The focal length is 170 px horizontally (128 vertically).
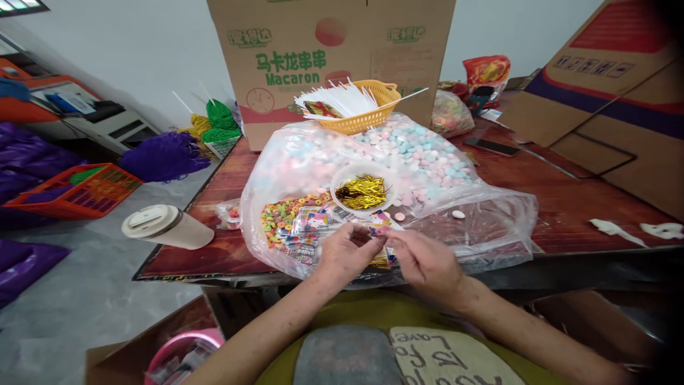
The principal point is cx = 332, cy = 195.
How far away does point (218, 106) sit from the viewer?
1.55 metres

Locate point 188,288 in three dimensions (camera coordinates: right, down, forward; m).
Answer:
(-0.824, 0.710, 0.961)

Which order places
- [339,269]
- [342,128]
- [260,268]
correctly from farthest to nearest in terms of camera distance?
[342,128]
[260,268]
[339,269]

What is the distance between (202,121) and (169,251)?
72.24 inches

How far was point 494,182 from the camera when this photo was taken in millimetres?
493

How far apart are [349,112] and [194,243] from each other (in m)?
0.58

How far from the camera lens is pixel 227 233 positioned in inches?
17.18

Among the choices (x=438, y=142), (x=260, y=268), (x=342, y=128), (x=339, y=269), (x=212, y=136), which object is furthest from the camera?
(x=212, y=136)

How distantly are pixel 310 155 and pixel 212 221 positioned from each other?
37.1cm

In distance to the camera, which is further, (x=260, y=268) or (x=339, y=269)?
(x=260, y=268)

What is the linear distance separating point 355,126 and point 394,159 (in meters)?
0.15

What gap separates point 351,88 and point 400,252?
59.9 cm

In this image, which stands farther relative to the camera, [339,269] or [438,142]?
[438,142]

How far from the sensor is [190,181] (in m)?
1.58

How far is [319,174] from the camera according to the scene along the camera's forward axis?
1.502 feet

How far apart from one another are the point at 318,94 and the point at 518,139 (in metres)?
0.79

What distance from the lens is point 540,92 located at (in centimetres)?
54.5

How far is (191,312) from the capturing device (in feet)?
2.31

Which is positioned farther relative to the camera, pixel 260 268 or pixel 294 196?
pixel 294 196

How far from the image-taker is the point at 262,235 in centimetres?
29.3

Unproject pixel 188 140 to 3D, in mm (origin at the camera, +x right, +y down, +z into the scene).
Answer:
(-1496, -743, 1744)

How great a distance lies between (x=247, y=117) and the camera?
630 millimetres

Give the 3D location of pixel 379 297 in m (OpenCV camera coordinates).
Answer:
(0.083, 0.239, 0.294)
